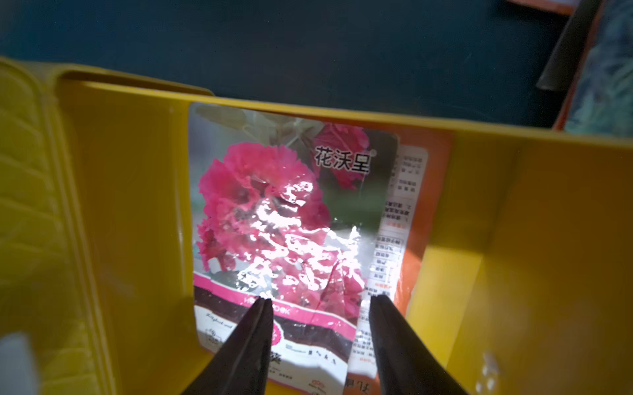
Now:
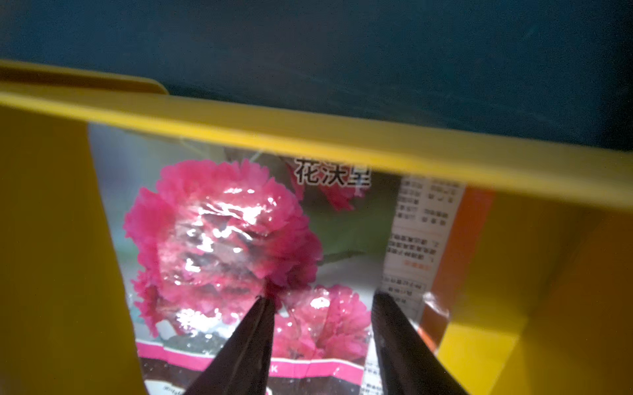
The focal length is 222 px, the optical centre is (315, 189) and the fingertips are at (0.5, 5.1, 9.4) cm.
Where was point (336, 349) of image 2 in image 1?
[336, 305]
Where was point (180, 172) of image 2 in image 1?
[239, 150]
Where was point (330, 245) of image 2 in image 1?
[336, 215]
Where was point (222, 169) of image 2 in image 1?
[267, 150]
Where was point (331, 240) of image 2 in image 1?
[337, 211]
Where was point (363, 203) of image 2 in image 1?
[362, 185]
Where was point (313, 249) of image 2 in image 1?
[324, 217]
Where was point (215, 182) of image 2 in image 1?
[261, 159]
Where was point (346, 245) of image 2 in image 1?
[348, 216]
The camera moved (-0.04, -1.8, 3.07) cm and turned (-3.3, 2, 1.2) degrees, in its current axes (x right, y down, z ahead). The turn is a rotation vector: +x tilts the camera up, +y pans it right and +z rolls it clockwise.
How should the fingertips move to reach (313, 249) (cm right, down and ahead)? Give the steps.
In image 1: (324, 217)
Lens distortion: small
Without the rotation = (324, 217) rotated by (3.3, -2, -1.2) degrees = (317, 204)
Parallax in y = 204 − 249 = -45 px
Pixels from centre = 204 − 189 = 15 px
Depth = (focal length × move down − pixels from centre × move ahead) ÷ parallax = (222 × (-1.8) − 15 × 3.07) ÷ (-45) = (-399.6 − 46.05) ÷ (-45) = -445.65 ÷ (-45) = 9.9 cm
Right of the camera ≈ -0.1 cm
Down from the camera ≈ 2.5 cm
Offset = (right, down, depth) − fingertips = (-0.1, 2.5, 9.9) − (0.5, 5.1, 9.4) = (-0.6, -2.6, 0.5) cm
Between the fingers? no
